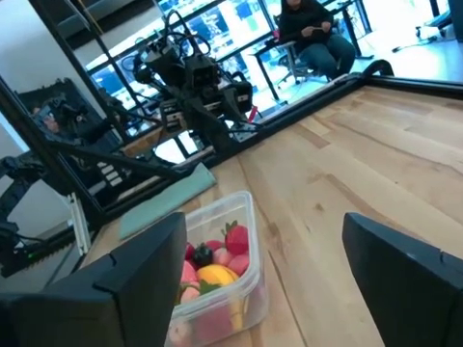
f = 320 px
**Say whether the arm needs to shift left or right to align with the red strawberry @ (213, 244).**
Left.

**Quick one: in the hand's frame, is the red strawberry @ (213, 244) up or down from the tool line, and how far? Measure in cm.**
Down 17 centimeters.

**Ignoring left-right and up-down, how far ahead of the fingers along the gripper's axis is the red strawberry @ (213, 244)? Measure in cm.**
25 centimeters.

